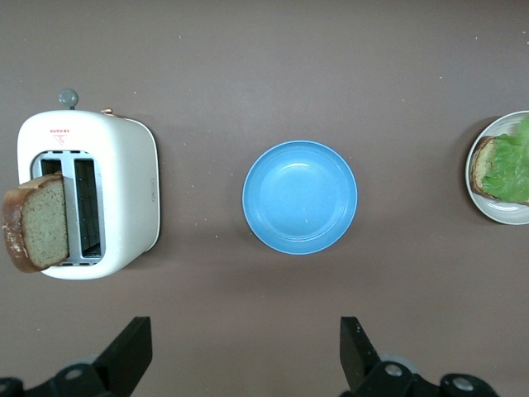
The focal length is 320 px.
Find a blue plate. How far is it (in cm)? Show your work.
Location: (300, 185)
Endpoints: (242, 197), (356, 197)
Span in the image = 356 - 242 = 114 px
True span ~ 19.8 cm
Distance = focal length * true span / span in the image = 320 * 19.8 / 114 = 55.6 cm
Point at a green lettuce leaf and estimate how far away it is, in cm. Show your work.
Location: (506, 181)
Endpoints: (505, 134), (505, 201)
Span in the image = 201 - 134 = 67 px
True span ~ 11.6 cm
Distance = focal length * true span / span in the image = 320 * 11.6 / 67 = 55.4 cm
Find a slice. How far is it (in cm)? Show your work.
Location: (34, 208)
Endpoints: (31, 180), (38, 271)
Span in the image = sqrt((38 - 31)**2 + (271 - 180)**2) = 91 px
True span ~ 10.4 cm
Distance = focal length * true span / span in the image = 320 * 10.4 / 91 = 36.6 cm
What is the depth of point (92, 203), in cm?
43.7
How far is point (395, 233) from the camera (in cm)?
58.9
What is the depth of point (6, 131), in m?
0.550
